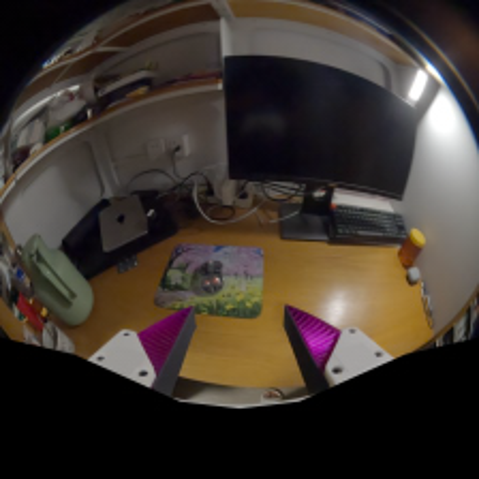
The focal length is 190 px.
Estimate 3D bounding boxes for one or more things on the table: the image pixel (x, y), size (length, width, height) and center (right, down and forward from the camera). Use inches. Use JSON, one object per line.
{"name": "colorful floral mouse pad", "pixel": [219, 281], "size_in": [10.4, 8.3, 1.1], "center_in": [-2.8, 3.4, 18.3]}

